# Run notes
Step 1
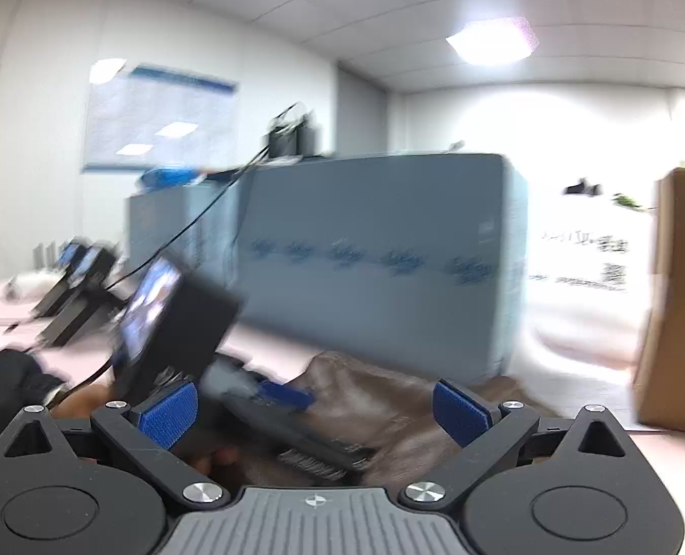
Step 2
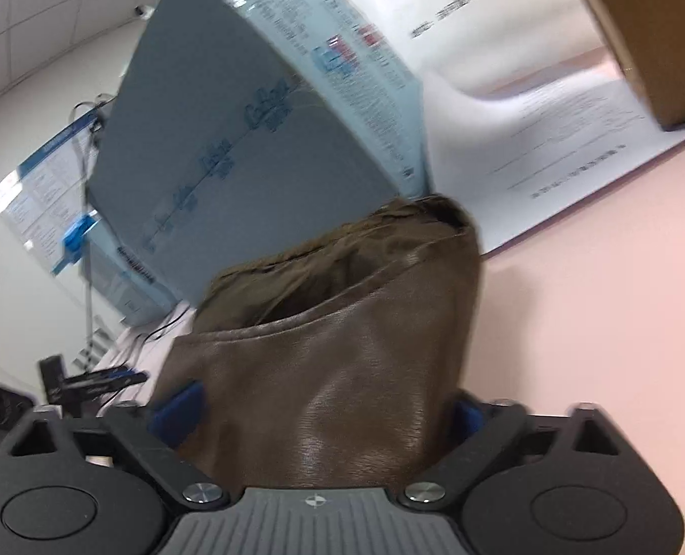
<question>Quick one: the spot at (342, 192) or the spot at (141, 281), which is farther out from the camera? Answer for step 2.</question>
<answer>the spot at (141, 281)</answer>
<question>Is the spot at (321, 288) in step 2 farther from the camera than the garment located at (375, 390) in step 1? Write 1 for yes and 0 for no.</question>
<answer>0</answer>
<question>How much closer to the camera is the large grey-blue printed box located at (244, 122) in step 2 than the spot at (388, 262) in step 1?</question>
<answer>20.7cm</answer>
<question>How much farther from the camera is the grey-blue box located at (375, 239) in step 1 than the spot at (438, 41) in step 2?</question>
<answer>11.3cm</answer>
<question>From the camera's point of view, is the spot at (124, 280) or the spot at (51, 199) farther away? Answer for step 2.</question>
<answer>the spot at (51, 199)</answer>
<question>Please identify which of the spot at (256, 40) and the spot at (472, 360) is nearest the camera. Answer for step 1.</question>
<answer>the spot at (472, 360)</answer>
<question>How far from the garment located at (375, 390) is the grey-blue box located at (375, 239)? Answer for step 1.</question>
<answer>19.4cm</answer>
